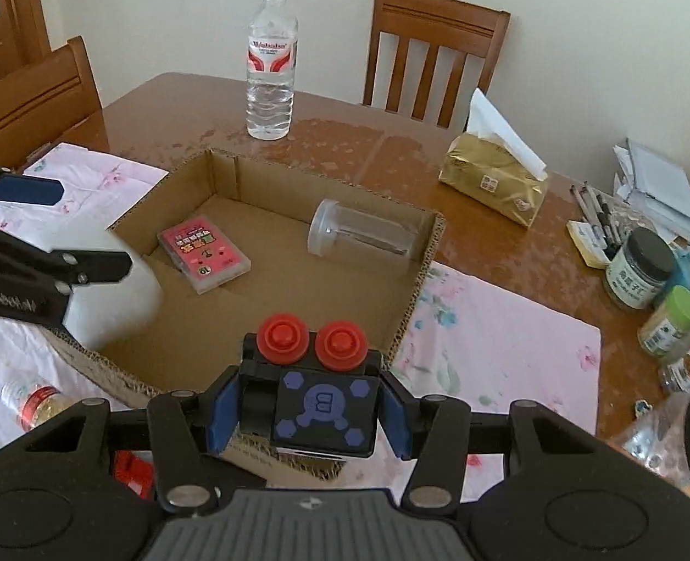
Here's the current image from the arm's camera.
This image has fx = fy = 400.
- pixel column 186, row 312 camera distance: 12.7 in
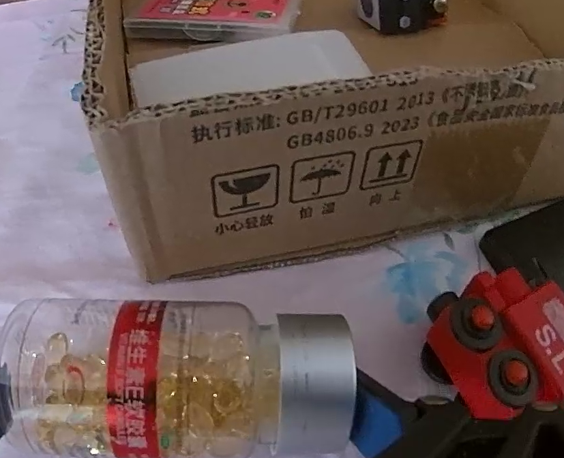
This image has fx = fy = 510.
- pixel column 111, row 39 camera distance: 6.6 in
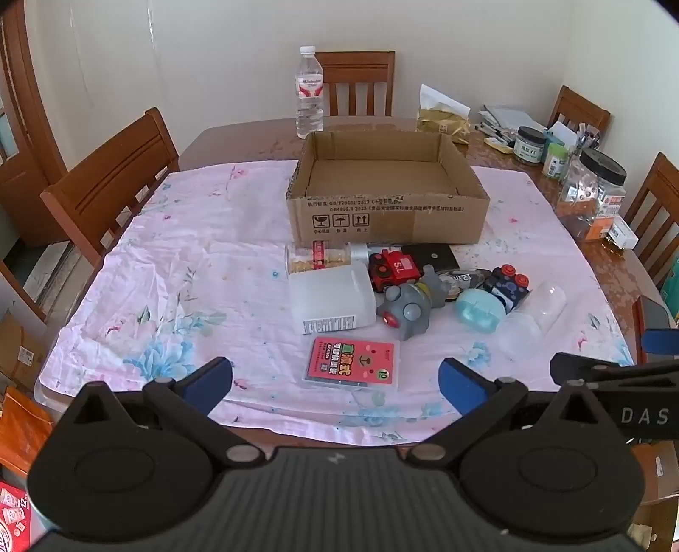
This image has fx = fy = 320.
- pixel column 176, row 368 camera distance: 11.5 in
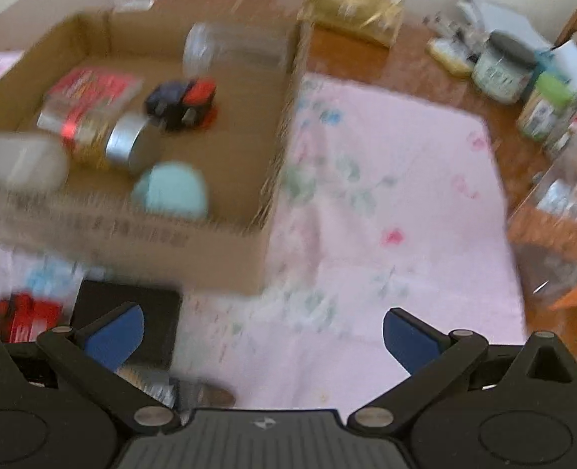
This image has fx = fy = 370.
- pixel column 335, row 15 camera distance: 16.7 in
